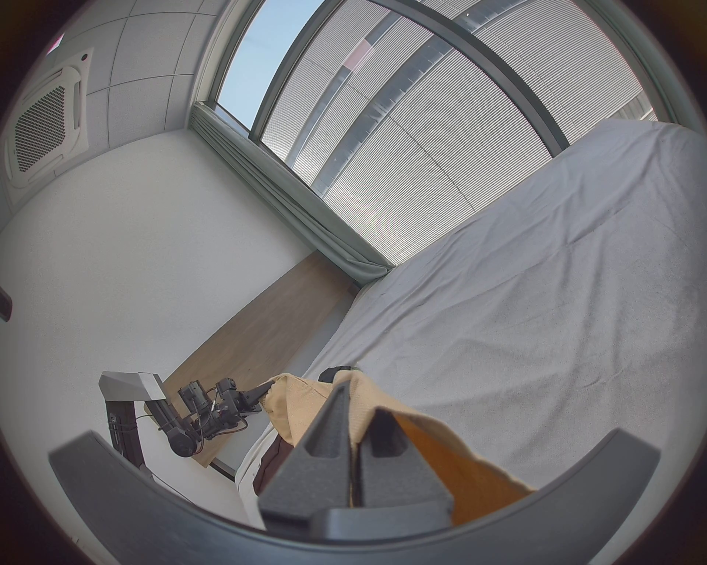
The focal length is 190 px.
> Depth to point x=287, y=120, please. Use inches. Leave out the unit.
44.1
> Could you estimate how far point x=186, y=203 is from the camera (inches)? Leave out the unit.
40.9
> Give me the range from the camera to point x=199, y=191. Use inches. Leave out the unit.
44.9
> Tell me the depth offset from point x=358, y=111 to point x=282, y=157. Use inches. Leave out the unit.
14.8
> Based on this photo, what's the distance between point x=186, y=203 and point x=199, y=191 (inches)? Leave out the unit.
6.9
> From the camera, how far is point x=383, y=159 (inches)? Leave out the unit.
41.0
> Q: distance between point x=282, y=157 and point x=358, y=111 (inches)? Leave out the unit.
27.8
